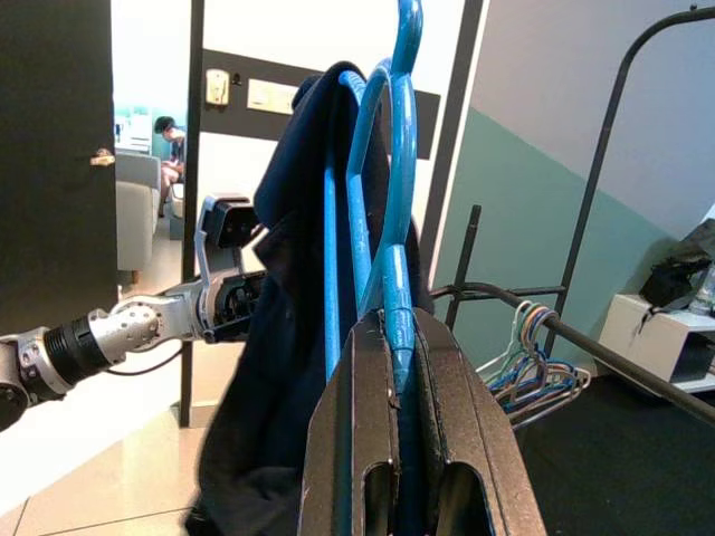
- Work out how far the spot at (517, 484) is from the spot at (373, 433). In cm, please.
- Estimated: 2 cm.
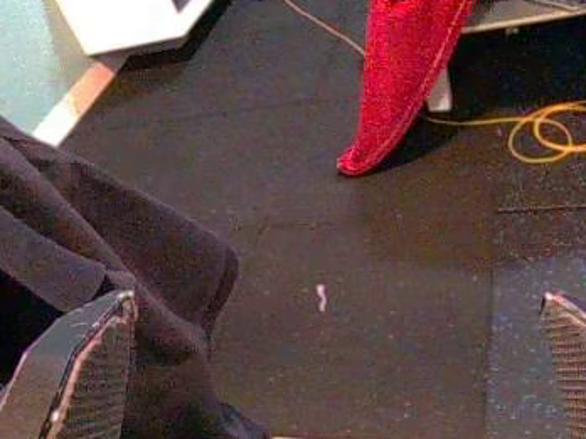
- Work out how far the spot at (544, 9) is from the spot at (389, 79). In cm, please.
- Estimated: 32 cm.
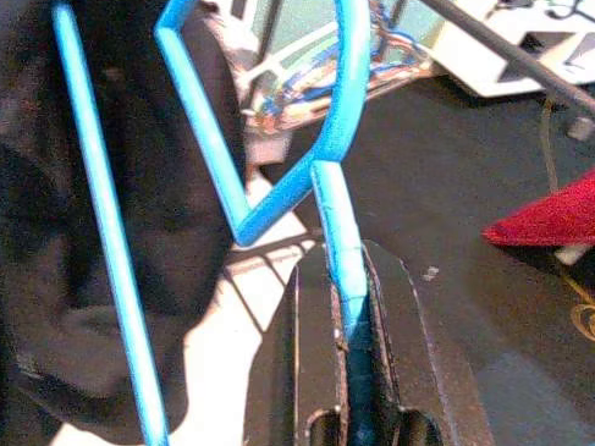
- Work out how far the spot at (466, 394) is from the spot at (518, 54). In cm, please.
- Estimated: 45 cm.
